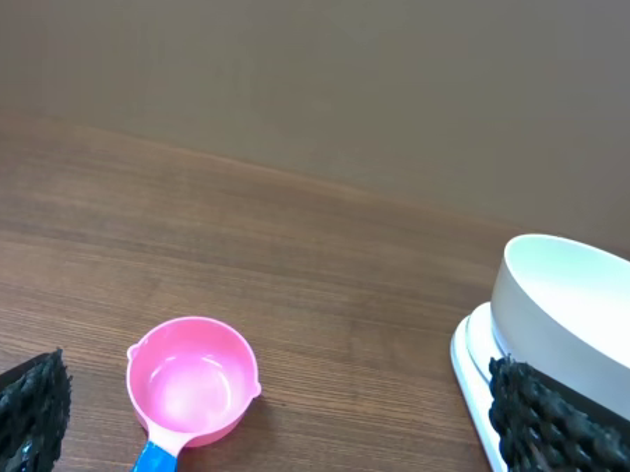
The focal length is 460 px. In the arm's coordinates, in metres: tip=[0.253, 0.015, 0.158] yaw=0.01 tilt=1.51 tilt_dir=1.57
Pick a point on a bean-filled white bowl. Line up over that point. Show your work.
Bean-filled white bowl: pixel (594, 320)
Spot straight below the gripper: below the picture
Offset right in the picture ~ 0.292 m
Offset up in the picture ~ 0.227 m
Picture right, in the arm's axes = (cos(yaw), sin(yaw)) = (cos(0.01), sin(0.01)) = (1.000, 0.010)
Picture up, in the arm's axes = (-sin(yaw), cos(yaw)) = (-0.010, 1.000)
Move = offset right * picture right + offset up * picture up = 0.292 * (1.000, 0.010) + 0.227 * (-0.010, 1.000) = (0.290, 0.230) m
New position = tip + move = (0.253, 0.015) + (0.290, 0.230) = (0.543, 0.245) m
Length of the move = sqrt(0.290**2 + 0.230**2) = 0.370 m
Lined up already (within 0.02 m)? 0.370 >= 0.02, so no
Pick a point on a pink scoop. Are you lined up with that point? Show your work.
Pink scoop: pixel (192, 379)
Spot straight below the gripper: below the picture
Offset right in the picture ~ -0.027 m
Offset up in the picture ~ 0.134 m
Picture right, in the arm's axes = (cos(yaw), sin(yaw)) = (cos(0.01), sin(0.01)) = (1.000, 0.010)
Picture up, in the arm's axes = (-sin(yaw), cos(yaw)) = (-0.010, 1.000)
Move = offset right * picture right + offset up * picture up = -0.027 * (1.000, 0.010) + 0.134 * (-0.010, 1.000) = (-0.028, 0.134) m
New position = tip + move = (0.253, 0.015) + (-0.028, 0.134) = (0.225, 0.149) m
Length of the move = sqrt((-0.028)**2 + 0.134**2) = 0.137 m
Lined up (within 0.02 m)? 0.137 >= 0.02, so no
